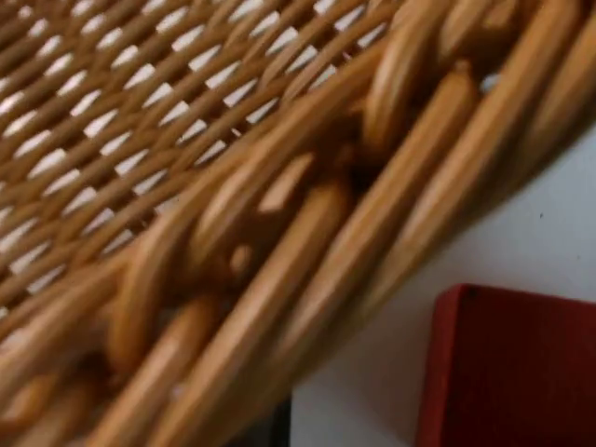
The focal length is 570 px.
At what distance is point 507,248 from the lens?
0.197 metres

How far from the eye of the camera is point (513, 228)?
0.198 meters

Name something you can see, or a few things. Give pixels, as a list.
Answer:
- cube (511,373)

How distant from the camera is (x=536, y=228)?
0.198 metres

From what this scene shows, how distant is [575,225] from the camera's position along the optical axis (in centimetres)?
19.7

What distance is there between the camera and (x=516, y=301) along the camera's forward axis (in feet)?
0.474

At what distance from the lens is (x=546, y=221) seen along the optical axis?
0.651 feet
